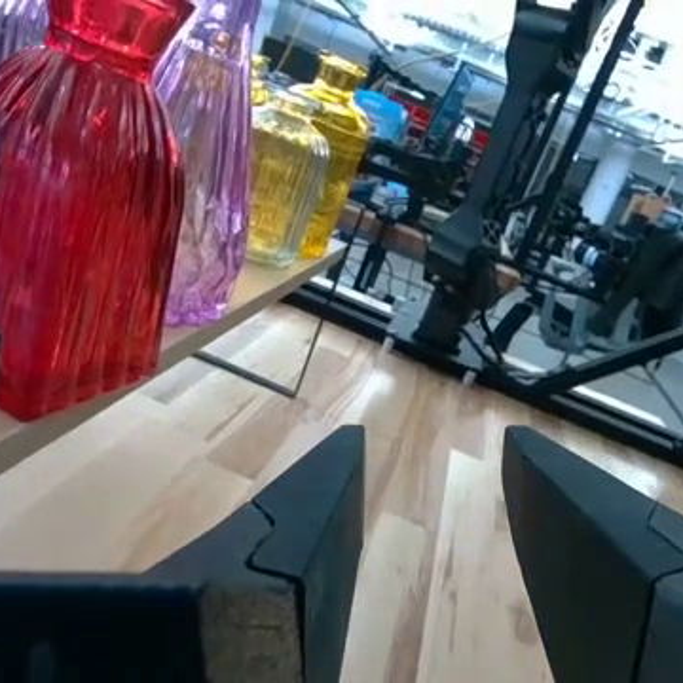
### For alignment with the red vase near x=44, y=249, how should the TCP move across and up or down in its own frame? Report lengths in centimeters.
9.5 left and 2.6 up

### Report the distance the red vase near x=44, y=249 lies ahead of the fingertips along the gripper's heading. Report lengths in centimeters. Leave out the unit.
5.4

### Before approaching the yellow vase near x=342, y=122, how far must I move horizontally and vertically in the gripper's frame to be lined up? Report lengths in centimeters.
4.0 left and 5.6 up

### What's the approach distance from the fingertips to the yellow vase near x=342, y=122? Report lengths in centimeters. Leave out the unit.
32.1

